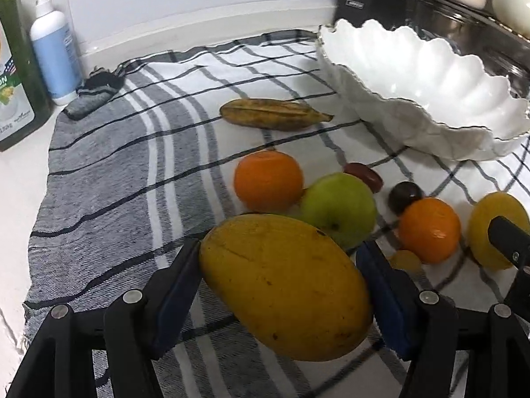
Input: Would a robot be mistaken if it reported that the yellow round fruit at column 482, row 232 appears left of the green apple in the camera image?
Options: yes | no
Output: yes
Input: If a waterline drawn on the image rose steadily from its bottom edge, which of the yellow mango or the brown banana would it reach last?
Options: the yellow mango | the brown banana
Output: the brown banana
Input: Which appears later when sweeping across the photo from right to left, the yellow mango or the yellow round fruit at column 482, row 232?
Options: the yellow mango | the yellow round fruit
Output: the yellow mango
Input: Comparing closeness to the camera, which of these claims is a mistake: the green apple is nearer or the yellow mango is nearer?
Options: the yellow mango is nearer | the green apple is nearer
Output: the green apple is nearer
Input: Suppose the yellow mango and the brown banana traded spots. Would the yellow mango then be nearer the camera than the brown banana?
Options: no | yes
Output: no
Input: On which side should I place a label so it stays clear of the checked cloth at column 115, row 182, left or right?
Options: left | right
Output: right
